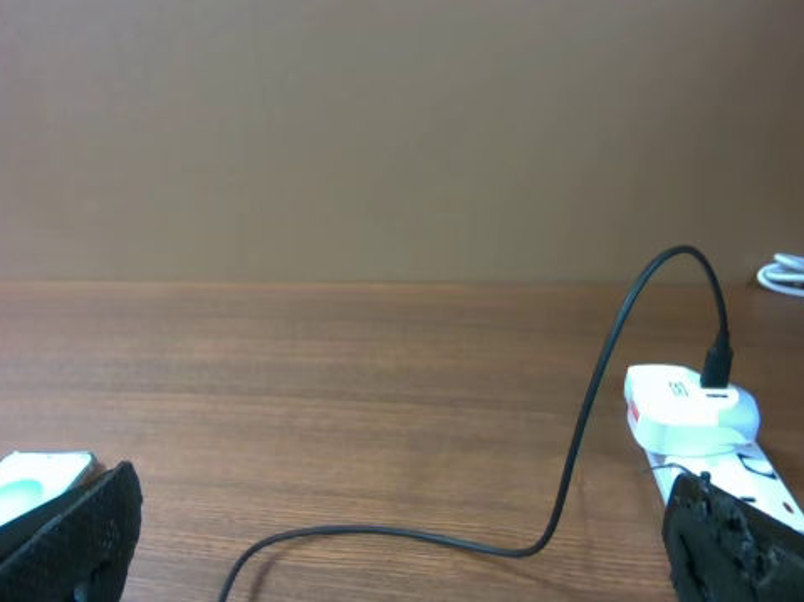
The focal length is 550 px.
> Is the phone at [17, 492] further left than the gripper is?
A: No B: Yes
B
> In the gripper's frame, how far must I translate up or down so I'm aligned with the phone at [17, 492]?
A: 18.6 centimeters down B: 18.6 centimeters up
A
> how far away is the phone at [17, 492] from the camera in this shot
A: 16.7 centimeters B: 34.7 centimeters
B
